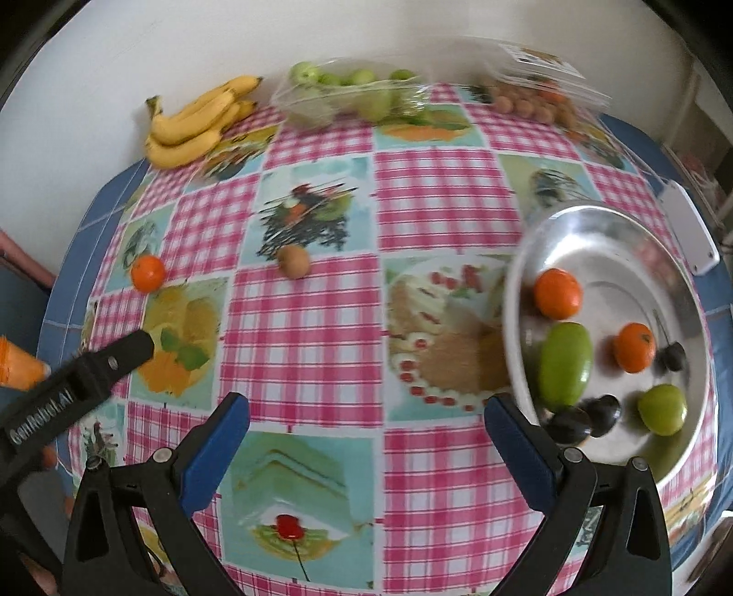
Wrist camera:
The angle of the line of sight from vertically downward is 25°.
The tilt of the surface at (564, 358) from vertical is 69°.
